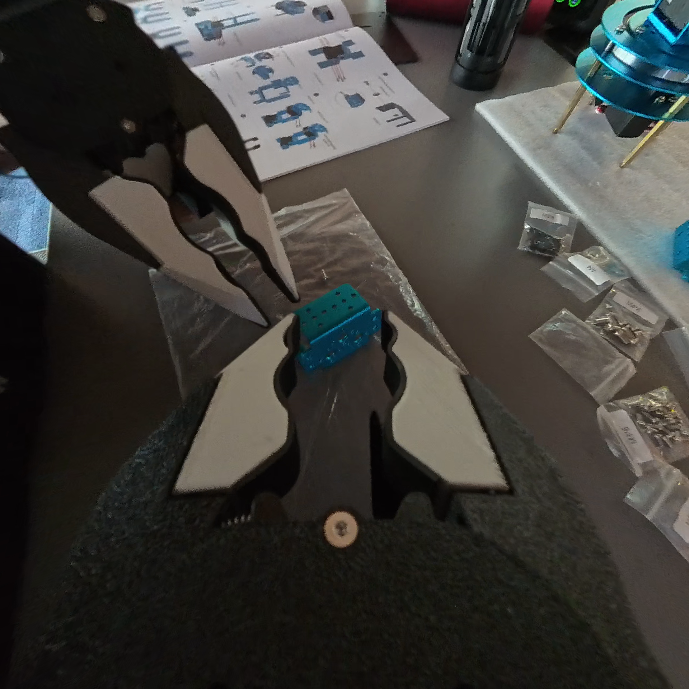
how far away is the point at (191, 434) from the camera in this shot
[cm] 7.4 cm
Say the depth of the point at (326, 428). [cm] 17.7 cm
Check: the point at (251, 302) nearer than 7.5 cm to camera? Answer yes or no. no
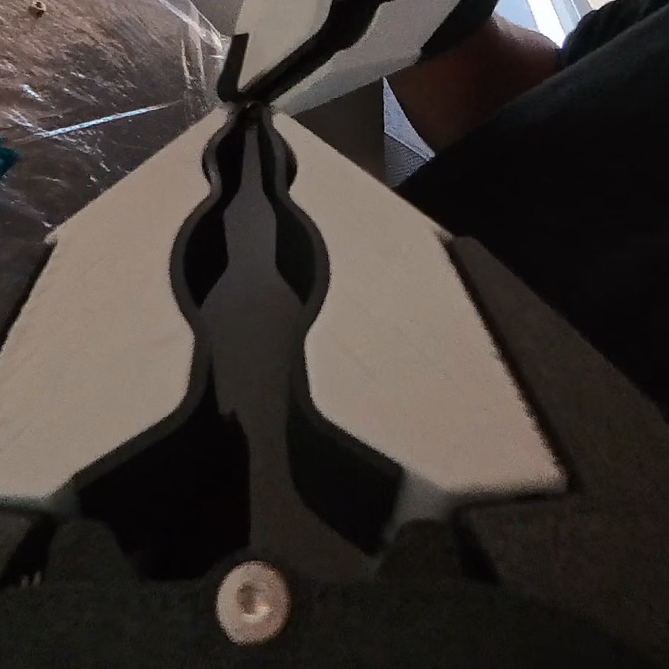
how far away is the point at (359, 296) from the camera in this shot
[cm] 8.8 cm
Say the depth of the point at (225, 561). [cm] 20.5 cm
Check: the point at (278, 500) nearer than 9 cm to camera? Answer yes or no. no
